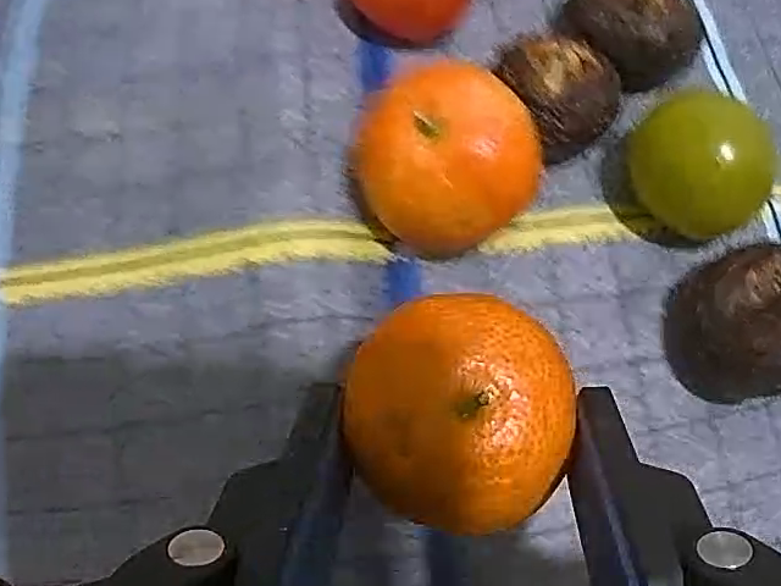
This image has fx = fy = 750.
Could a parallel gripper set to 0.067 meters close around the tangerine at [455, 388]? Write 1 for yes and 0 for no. 1
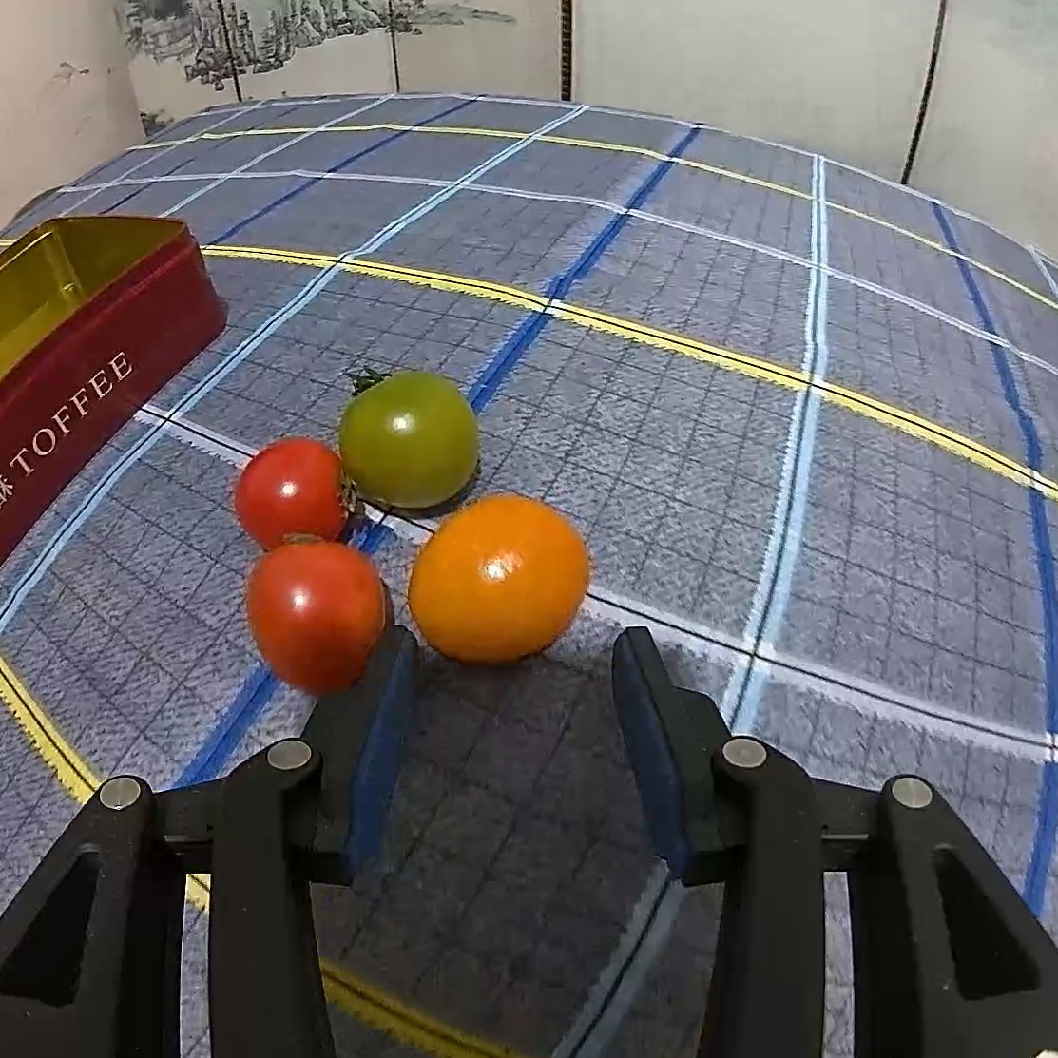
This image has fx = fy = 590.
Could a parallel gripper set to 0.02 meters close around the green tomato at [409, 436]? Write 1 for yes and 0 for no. 0
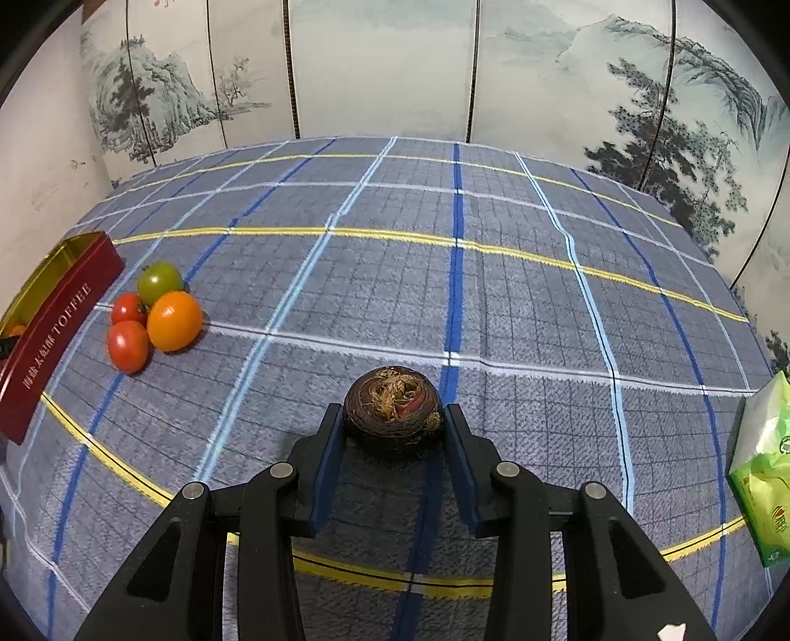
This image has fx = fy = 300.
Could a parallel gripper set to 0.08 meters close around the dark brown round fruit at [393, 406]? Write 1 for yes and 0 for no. 1
